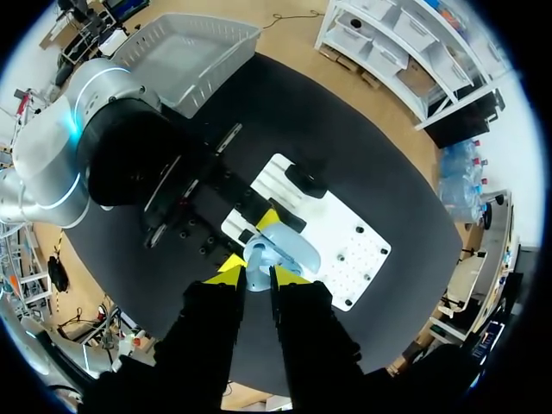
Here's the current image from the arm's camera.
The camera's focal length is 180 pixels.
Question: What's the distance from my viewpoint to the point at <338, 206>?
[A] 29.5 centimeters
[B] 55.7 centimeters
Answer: A

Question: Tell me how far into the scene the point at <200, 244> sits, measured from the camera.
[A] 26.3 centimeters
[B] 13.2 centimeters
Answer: B

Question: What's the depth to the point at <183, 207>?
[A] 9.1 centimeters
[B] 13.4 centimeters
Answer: B

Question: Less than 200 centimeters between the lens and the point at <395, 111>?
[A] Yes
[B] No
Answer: A

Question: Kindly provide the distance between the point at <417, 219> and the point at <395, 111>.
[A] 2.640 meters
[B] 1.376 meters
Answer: B

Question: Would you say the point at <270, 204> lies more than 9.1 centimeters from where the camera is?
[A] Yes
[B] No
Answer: A

